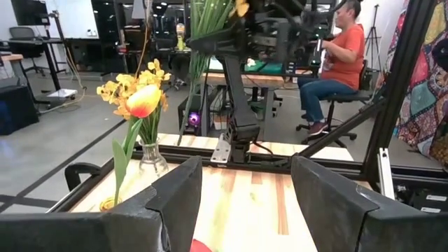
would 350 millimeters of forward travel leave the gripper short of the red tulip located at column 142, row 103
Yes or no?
no

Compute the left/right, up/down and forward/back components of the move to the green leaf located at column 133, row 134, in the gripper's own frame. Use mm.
Measured from the fingertips in the gripper's frame, the green leaf located at column 133, row 134 lies 142 millimeters to the left, 61 millimeters down and 200 millimeters forward.

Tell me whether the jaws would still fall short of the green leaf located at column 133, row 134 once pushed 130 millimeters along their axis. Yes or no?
yes

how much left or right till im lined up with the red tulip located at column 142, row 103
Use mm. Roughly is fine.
For the red tulip located at column 142, row 103: 116 millimeters to the left.

